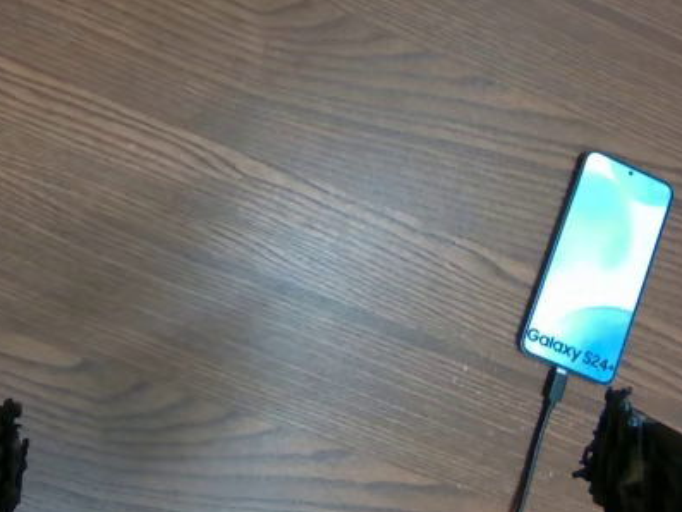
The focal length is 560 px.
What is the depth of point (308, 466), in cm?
37.0
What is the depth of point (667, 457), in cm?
7.6
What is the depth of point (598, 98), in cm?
41.8
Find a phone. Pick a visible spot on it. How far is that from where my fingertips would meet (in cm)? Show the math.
Where the fingertips would meet: at (286, 439), depth ≈ 9.5 cm
Phone: at (574, 334), depth ≈ 39.3 cm
Ahead = object depth - fingertip depth = 39.3 - 9.5 = 29.8 cm
Right of the fingertips ≈ 20.1 cm
Down from the fingertips ≈ 3.2 cm
Distance = sqrt(ahead^2 + right^2 + down^2) = sqrt(29.8^2 + 20.1^2 + 3.2^2) = 36.1 cm
